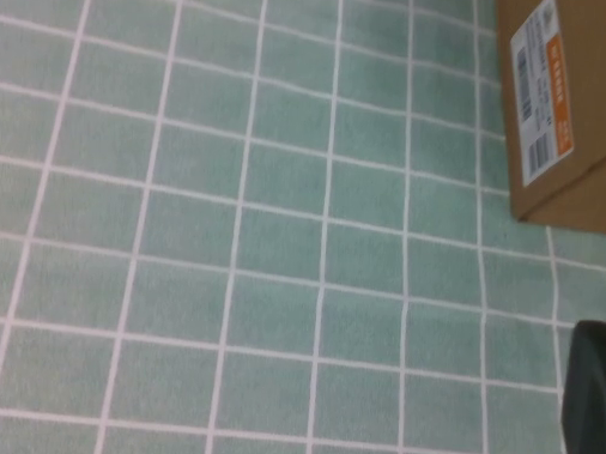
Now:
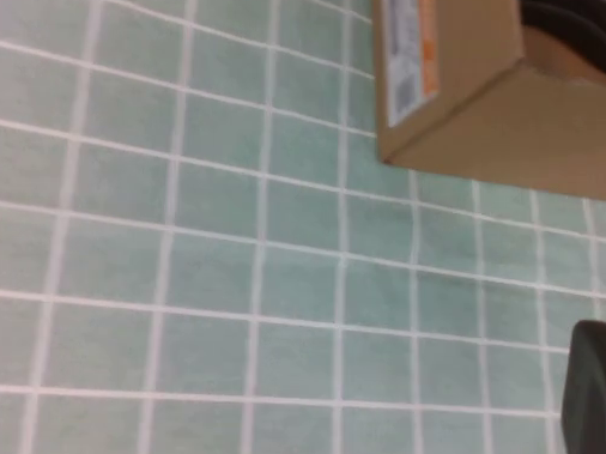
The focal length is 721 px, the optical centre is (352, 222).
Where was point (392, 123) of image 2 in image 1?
[526, 182]
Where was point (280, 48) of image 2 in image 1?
[417, 115]
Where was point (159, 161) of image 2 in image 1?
[313, 221]
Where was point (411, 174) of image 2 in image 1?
[548, 231]
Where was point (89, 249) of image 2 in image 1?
[253, 304]
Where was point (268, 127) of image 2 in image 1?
[408, 189]
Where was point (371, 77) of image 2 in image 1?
[503, 138]
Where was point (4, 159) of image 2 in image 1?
[182, 225]
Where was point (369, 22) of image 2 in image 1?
[498, 86]
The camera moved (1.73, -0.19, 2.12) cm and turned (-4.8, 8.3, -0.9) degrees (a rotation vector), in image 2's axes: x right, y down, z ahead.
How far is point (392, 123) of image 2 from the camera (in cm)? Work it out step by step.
In image 1: (526, 182)
Lens distortion: small
With the camera's turn undone = (526, 182) rotated by (4.8, -8.3, 0.9) degrees = (420, 124)
Shift in x = 420 - 392 = 28 px
Pixels from centre = 420 - 352 = 68 px
Depth = (focal length * move right - pixels from centre * move ahead) / shift = (721 * 1.73 - 68 * 2.12) / 28 = (1247.33 - 144.16) / 28 = 1103.17 / 28 = 39.4 cm
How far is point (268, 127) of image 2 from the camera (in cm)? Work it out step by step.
In image 1: (408, 189)
Lens distortion: small
With the camera's turn undone = (408, 189) rotated by (4.8, -8.3, 0.9) degrees = (304, 128)
Shift in x = 304 - 268 = 36 px
Pixels from centre = 304 - 352 = -48 px
Depth = (focal length * move right - pixels from centre * move ahead) / shift = (721 * 1.73 - (-48) * 2.12) / 36 = (1247.33 - (-101.76)) / 36 = 1349.09 / 36 = 37.5 cm
